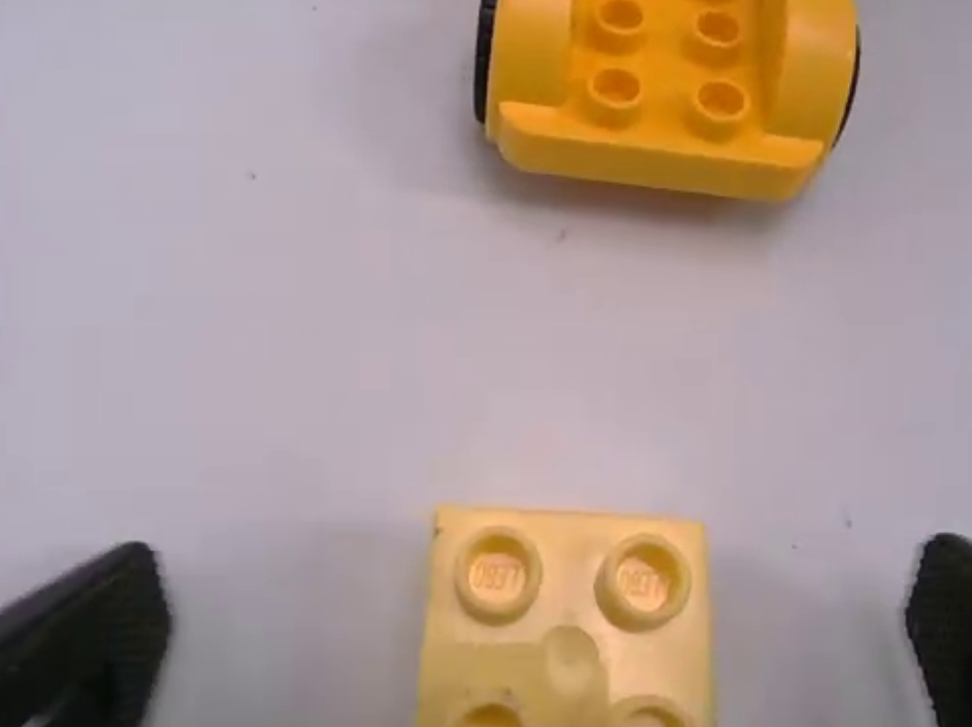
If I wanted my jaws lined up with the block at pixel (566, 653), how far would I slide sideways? 0.1 in right
